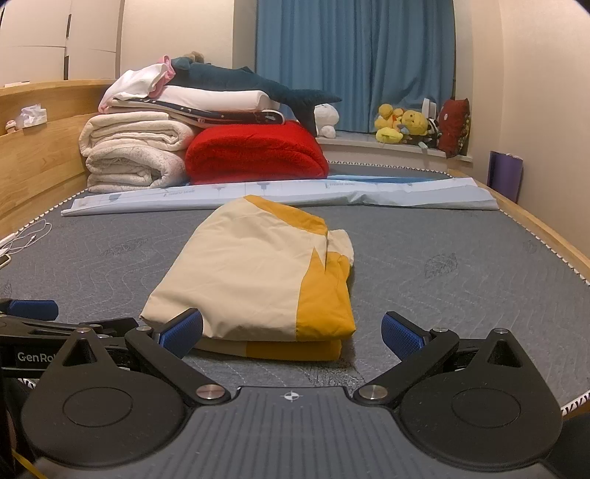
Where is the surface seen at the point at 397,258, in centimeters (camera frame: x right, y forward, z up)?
(25.3, 62.3, -2.6)

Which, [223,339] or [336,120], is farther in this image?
[336,120]

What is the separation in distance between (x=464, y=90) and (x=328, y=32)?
1.167m

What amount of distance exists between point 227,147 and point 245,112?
0.653 ft

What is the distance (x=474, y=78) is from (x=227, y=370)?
194.5 cm

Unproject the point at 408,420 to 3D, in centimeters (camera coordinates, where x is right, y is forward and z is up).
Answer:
(2.4, 4.5, -3.6)

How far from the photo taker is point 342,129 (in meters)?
2.078

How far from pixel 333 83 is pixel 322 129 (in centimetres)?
76.0

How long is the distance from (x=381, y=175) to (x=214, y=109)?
0.864 metres

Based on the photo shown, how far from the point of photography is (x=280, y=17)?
165.5 centimetres

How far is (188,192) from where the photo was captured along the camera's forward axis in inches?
38.70

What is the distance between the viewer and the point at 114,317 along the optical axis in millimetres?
429

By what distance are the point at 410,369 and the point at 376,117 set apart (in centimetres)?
233.9

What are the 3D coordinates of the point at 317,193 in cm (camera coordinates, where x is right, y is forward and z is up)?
(9.3, 98.3, 19.8)

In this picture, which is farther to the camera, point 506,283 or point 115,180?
point 115,180

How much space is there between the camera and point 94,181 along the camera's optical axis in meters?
1.083

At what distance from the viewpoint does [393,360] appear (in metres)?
0.361

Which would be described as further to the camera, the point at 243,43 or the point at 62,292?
the point at 243,43

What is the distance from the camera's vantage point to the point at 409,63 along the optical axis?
5.917ft

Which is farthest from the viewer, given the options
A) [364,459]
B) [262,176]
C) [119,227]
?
[262,176]

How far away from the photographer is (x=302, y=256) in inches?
18.99

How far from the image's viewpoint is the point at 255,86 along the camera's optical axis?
3.633 ft

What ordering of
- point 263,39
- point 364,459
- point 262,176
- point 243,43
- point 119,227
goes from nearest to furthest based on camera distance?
point 364,459
point 119,227
point 262,176
point 243,43
point 263,39
